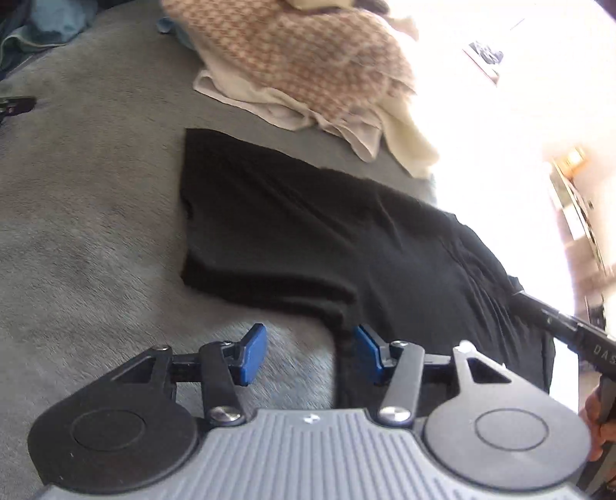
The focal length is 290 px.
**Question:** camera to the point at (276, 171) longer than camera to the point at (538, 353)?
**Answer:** No

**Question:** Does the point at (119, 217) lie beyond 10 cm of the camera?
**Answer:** Yes

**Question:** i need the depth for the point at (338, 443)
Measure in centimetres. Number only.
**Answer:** 4.8

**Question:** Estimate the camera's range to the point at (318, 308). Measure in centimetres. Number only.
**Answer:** 20.8

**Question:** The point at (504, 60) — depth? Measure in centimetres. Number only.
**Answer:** 137.6

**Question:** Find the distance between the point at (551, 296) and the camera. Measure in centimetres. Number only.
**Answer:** 57.7

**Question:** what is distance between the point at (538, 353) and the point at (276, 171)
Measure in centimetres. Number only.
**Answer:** 54.5

